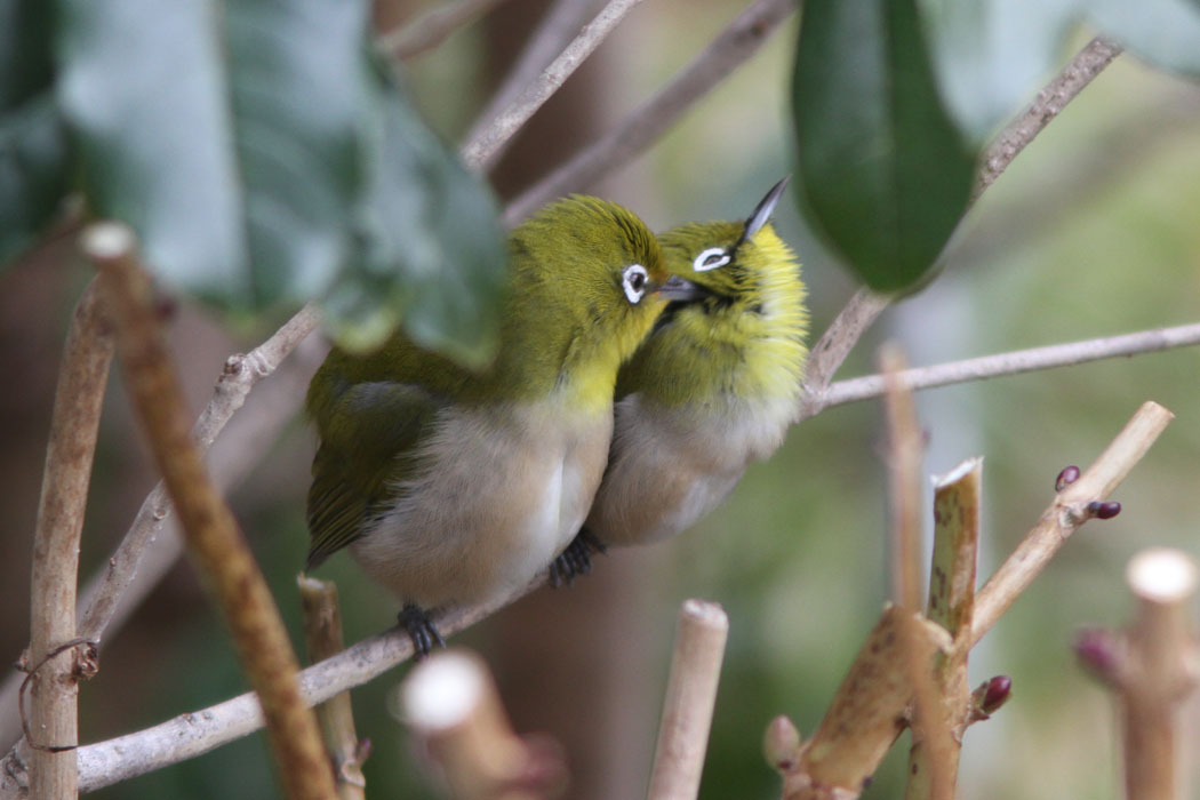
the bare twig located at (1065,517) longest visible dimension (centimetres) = 6.3
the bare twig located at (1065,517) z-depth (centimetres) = 39.4
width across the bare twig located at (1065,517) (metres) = 0.007
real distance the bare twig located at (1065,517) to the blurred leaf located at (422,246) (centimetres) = 14.7
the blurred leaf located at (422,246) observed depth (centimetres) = 33.2
